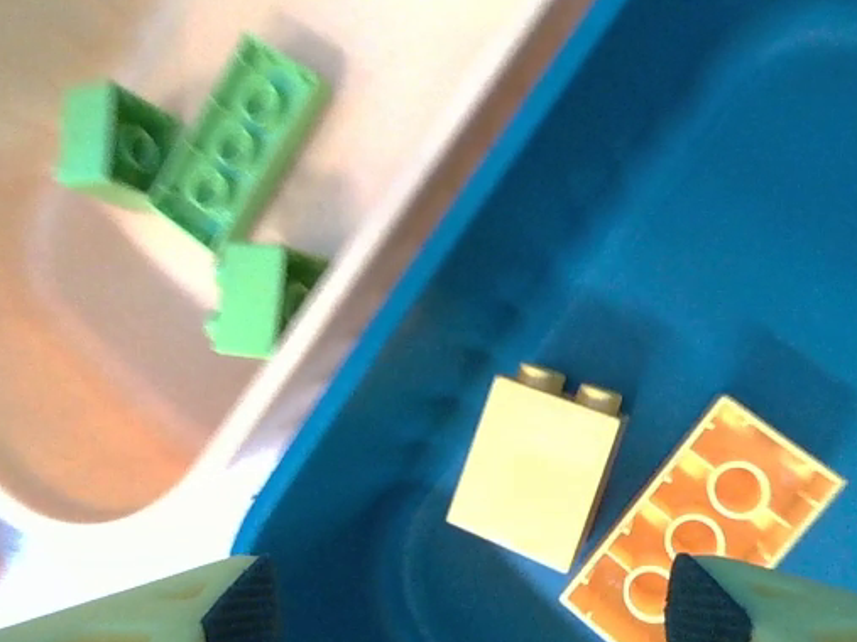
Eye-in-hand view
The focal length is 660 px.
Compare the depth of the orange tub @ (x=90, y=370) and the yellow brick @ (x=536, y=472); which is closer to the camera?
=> the yellow brick
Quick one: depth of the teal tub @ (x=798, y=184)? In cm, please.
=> approx. 17.1cm
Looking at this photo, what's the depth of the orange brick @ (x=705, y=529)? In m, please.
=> approx. 0.153m
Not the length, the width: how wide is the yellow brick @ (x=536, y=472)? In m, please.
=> approx. 0.032m
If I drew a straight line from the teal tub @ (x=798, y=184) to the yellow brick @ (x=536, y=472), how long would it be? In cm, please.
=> approx. 10.2cm
